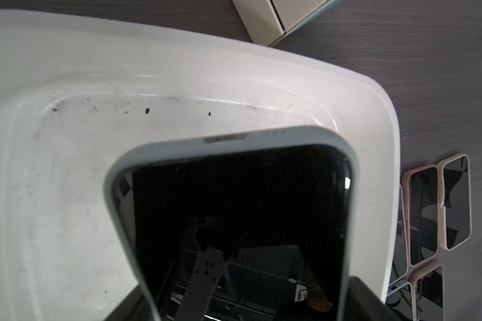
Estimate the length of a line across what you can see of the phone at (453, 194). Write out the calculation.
Real size ≈ 16.0 cm
Opposite edges: (453, 156), (455, 247)
Apparent size = √((455 − 453)² + (247 − 156)²) = 91 px
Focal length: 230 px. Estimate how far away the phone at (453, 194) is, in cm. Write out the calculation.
Distance = focal length × real size ÷ apparent size = 230 × 16.0 ÷ 91 = 40.4 cm
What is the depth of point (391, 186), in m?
0.248
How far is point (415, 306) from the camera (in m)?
0.393
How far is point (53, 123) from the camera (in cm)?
18.8
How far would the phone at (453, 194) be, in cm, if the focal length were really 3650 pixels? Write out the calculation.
Distance = focal length × real size ÷ apparent size = 3650 × 16.0 ÷ 91 = 641.8 cm
